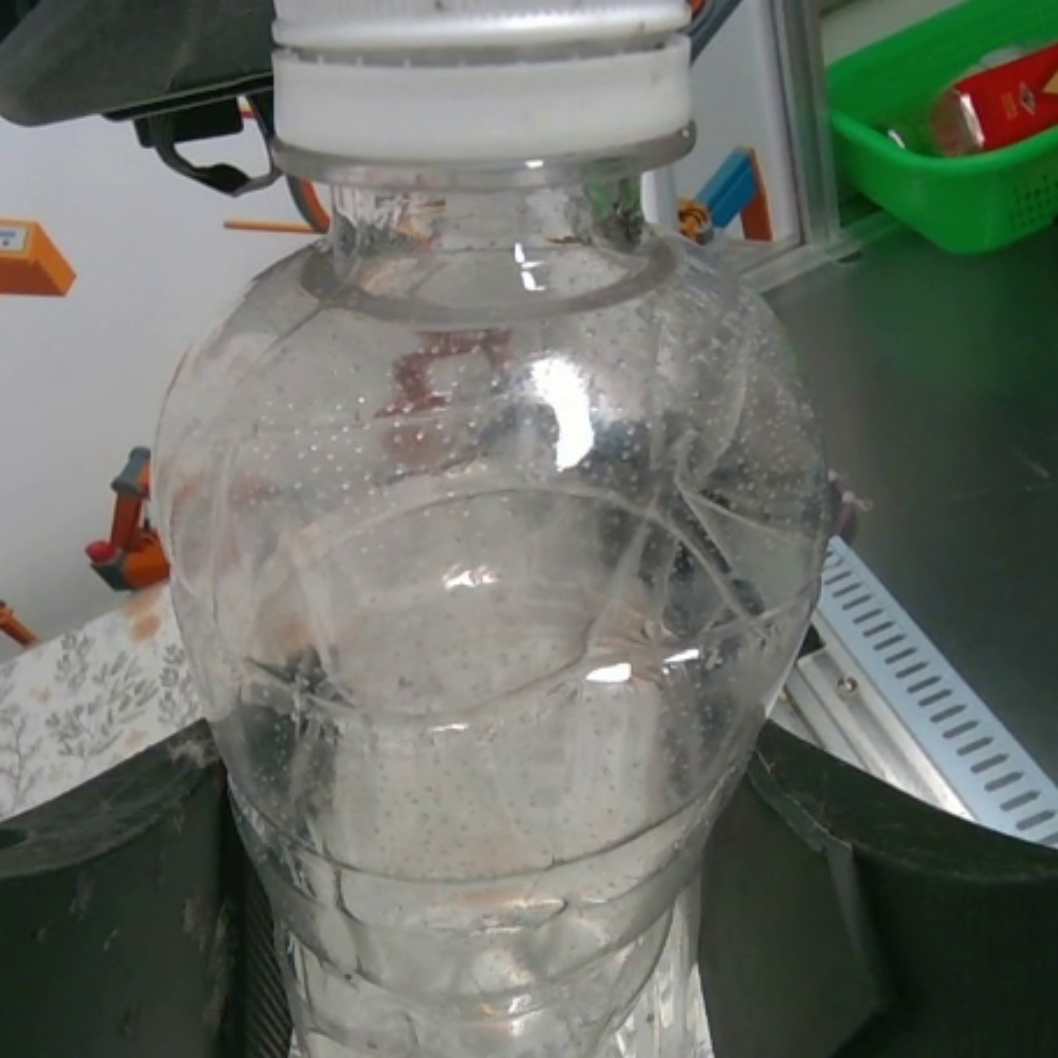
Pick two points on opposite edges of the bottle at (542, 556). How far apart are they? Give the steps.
Real size ~ 5.9 cm
Endpoints: (170, 556), (820, 556)
Size in the image = 820 - 170 = 650 px
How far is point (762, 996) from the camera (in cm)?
9.0
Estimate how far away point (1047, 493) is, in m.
0.54
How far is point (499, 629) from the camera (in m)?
0.07
